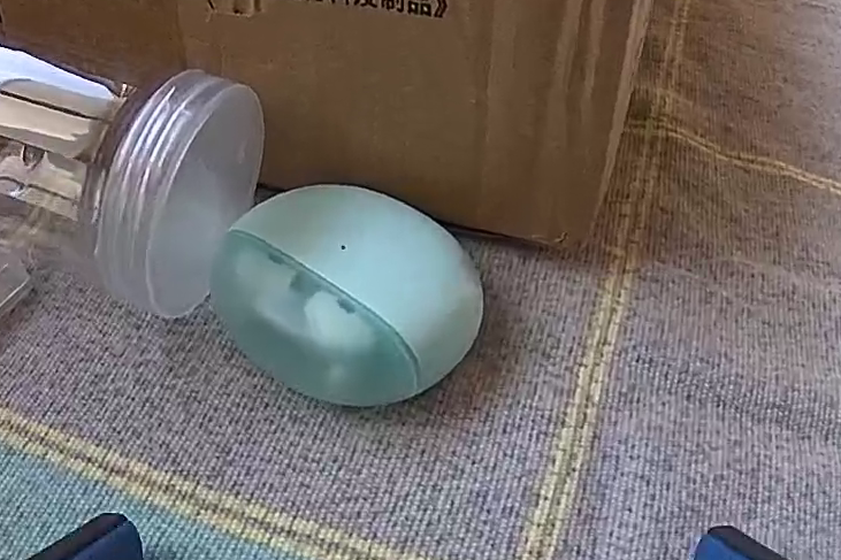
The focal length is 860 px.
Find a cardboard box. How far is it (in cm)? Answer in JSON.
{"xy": [459, 73], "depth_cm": 16.9}
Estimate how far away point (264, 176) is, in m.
0.21
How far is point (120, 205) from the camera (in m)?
0.15
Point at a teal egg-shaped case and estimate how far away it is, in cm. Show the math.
Location: (344, 291)
Opposite edges: (227, 235), (465, 354)
Span in pixels = √((465 − 227)² + (354 − 235)²) = 266 px
Real span ≈ 5.6 cm
Distance = focal length × real span / span in pixels = 860 × 5.6 / 266 = 18.1 cm
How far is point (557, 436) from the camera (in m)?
0.17
